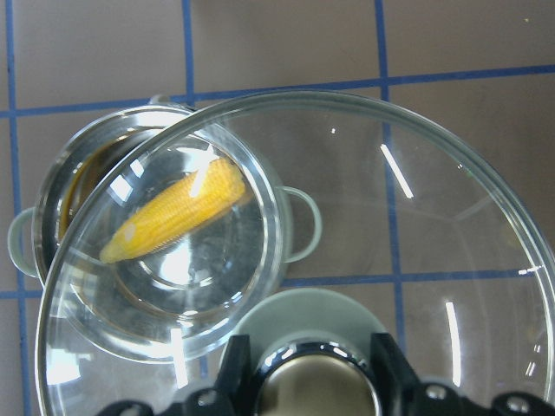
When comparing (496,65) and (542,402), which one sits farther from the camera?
(496,65)

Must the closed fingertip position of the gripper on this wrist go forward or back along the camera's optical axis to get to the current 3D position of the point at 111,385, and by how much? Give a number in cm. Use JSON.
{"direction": "forward", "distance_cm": 5.7}

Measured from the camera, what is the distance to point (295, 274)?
0.490m

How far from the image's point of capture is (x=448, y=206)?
1.476ft

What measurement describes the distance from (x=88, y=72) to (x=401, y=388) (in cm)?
54.2

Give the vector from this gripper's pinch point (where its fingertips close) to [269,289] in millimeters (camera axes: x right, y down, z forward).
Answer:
(-22, 9, 172)

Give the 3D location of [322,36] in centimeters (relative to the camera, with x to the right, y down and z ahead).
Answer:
(4.8, -20.8, 49.3)

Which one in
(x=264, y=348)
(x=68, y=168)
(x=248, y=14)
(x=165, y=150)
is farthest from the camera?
(x=248, y=14)

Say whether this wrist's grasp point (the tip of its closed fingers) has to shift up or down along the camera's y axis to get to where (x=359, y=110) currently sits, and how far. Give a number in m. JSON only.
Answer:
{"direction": "up", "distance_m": 0.105}

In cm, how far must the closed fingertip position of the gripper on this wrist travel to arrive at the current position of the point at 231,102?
11.7

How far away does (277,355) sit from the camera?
0.422 feet

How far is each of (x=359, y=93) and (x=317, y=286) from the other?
0.790ft

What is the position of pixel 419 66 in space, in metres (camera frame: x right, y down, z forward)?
(0.164, -0.168, 0.482)

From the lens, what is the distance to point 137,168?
0.653ft

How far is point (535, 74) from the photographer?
470 millimetres

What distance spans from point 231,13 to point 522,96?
36.6 cm

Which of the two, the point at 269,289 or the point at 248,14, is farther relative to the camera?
the point at 248,14

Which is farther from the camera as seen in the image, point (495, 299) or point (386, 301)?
point (386, 301)

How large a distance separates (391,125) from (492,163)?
0.345m

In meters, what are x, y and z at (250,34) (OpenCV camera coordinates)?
(-0.041, -0.214, 0.501)

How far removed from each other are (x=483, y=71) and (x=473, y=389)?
0.358 m

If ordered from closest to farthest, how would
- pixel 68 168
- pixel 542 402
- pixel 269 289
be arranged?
1. pixel 542 402
2. pixel 269 289
3. pixel 68 168

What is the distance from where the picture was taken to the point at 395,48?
0.485 metres

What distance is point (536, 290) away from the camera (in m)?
0.191

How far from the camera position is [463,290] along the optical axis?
0.463 meters

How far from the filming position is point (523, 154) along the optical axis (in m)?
0.470

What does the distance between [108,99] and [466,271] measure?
488mm
